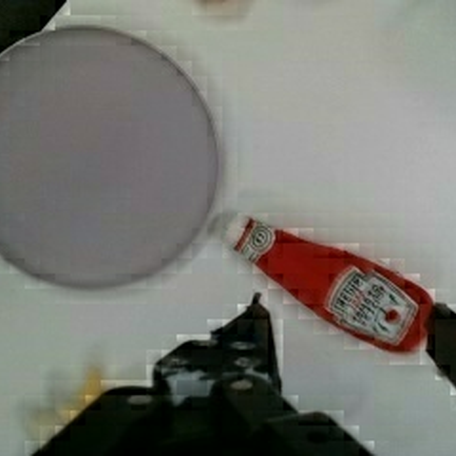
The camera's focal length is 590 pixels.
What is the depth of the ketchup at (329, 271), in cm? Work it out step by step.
Actual span ≈ 6.2 cm
Endpoints: (312, 311), (340, 249)
Apparent span = sqrt((340 - 312)^2 + (311 - 249)^2) = 68 px
Distance from the camera = focal length * actual span / apparent span = 590 * 6.2 / 68 = 53.8 cm
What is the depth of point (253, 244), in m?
0.54
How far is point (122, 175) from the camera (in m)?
0.55
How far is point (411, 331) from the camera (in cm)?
51.4
